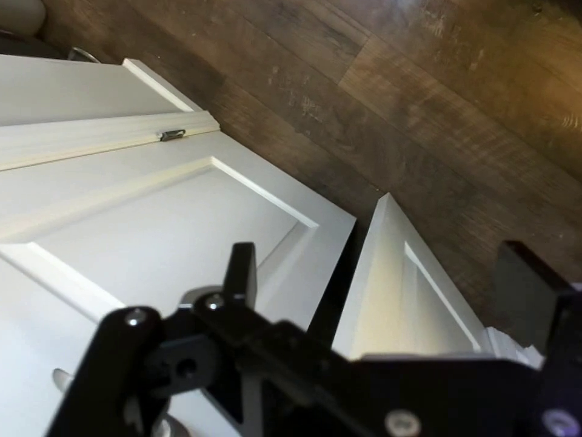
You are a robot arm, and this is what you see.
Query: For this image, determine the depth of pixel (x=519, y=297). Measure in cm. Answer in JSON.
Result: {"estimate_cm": 14.3}
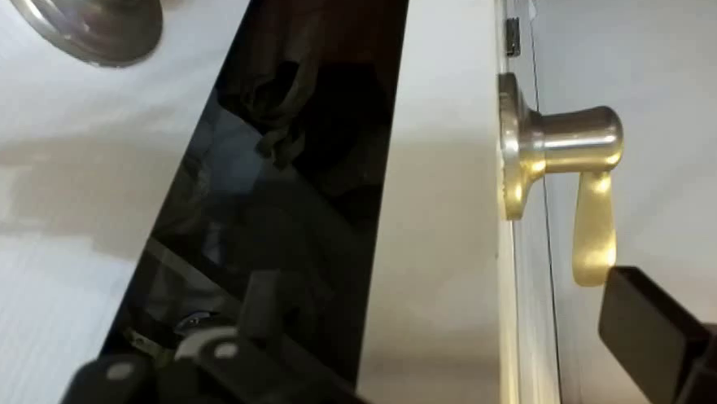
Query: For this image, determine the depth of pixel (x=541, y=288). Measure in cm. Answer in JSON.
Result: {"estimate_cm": 70.2}
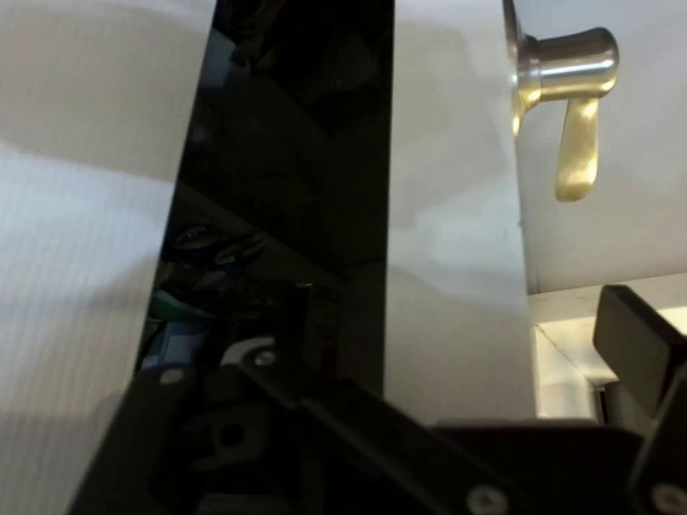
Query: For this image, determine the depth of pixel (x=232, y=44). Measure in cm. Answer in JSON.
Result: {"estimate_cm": 80.2}
